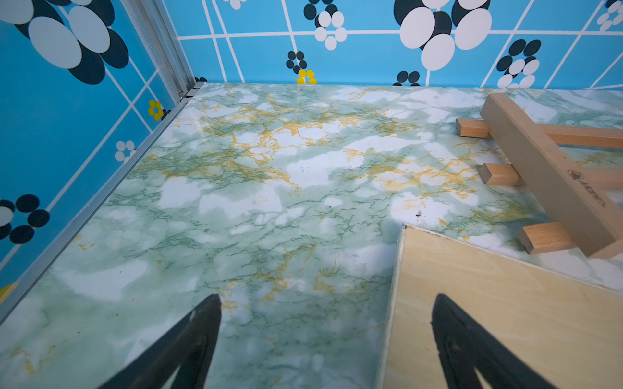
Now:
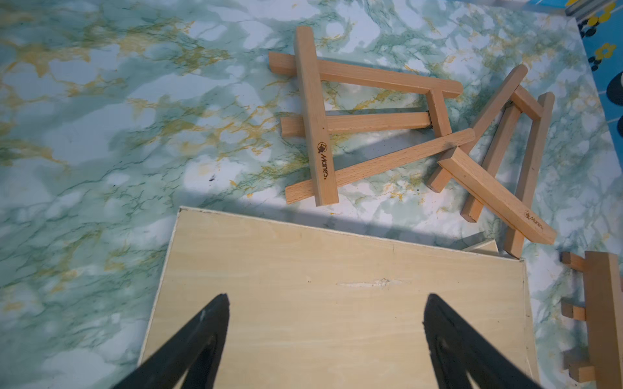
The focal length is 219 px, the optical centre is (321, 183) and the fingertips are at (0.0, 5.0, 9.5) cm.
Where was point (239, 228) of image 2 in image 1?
[482, 262]
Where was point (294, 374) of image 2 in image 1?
out of view
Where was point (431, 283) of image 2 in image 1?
out of view
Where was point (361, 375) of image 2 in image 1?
out of view
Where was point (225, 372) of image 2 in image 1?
out of view
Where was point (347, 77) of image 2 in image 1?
[552, 131]
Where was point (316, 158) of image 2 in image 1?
[574, 184]
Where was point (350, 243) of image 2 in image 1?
out of view
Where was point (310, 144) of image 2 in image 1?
[555, 172]
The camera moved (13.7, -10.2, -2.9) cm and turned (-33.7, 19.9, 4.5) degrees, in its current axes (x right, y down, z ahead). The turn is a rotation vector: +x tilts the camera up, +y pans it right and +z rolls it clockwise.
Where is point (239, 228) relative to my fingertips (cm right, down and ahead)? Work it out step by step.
Match in image 1: (482, 262)
Lens distortion: small
Corrected for the turn = (482, 262) rotated by (33.7, -19.9, -4.5) degrees = (383, 118)
Disparity in x = 383 - 239 = 144 px
Pixels from centre = 383 - 321 = 62 px
Depth = (focal length * move right - pixels from centre * move ahead) / disparity = (219 * 13.7 - 62 * (-2.9)) / 144 = (3000.3 - (-179.8)) / 144 = 3180.1 / 144 = 22.1 cm
Right of the camera: about -8.3 cm
Down from the camera: about 4.3 cm
From the fingertips = (right, down, depth) - fingertips = (-8.3, 4.3, 22.1) - (0.0, 5.0, 9.5) = (-8.3, -0.7, 12.6) cm
Would the fingertips close on that exact spot? no
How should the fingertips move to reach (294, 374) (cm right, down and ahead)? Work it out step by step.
Match in image 1: out of view, so can't triangulate
Estimated depth: about 22.7 cm
Right of the camera: about -2.9 cm
Down from the camera: about 18.7 cm
From the fingertips = (right, down, depth) - fingertips = (-2.9, 18.7, 22.7) - (0.0, 5.0, 9.5) = (-2.9, 13.7, 13.2) cm
Would the fingertips close on that exact spot? no
